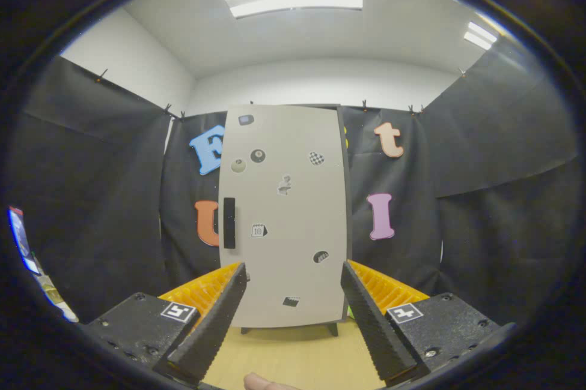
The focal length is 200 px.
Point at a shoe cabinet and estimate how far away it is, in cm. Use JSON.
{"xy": [286, 216], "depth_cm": 52.4}
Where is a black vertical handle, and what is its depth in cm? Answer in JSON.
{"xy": [229, 222], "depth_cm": 48.3}
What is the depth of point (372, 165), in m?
1.142
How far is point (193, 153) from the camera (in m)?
1.184
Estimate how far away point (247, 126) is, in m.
0.546
